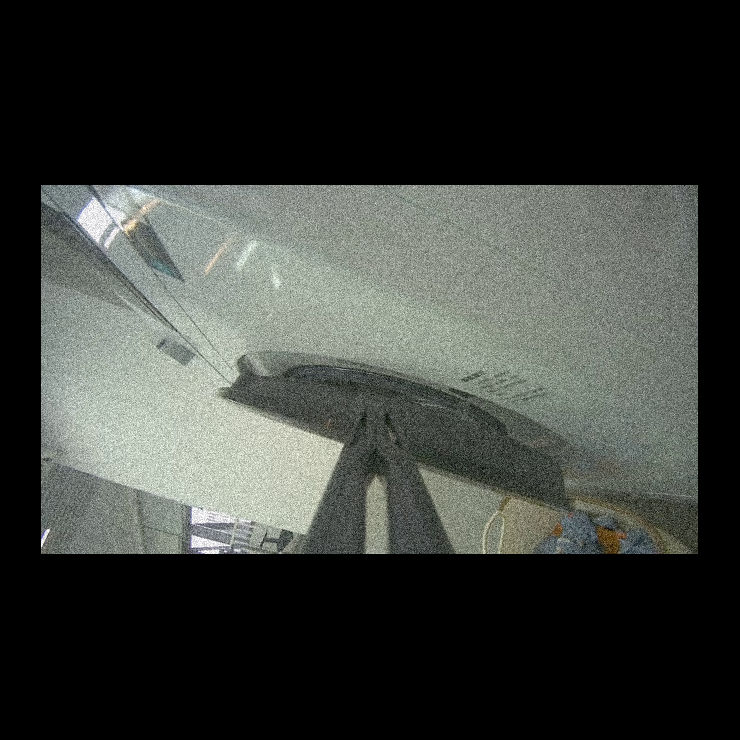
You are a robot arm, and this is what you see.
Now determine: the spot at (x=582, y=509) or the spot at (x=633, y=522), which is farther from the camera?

The farther one is the spot at (x=582, y=509).

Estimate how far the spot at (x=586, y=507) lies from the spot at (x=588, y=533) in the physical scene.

Close to 95 millimetres.

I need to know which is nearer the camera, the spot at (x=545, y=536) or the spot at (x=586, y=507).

The spot at (x=586, y=507) is nearer the lens.

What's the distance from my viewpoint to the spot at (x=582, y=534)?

That's 462 millimetres.

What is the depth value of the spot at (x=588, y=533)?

About 459 millimetres from the camera.

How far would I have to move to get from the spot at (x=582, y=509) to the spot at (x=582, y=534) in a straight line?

approx 76 millimetres

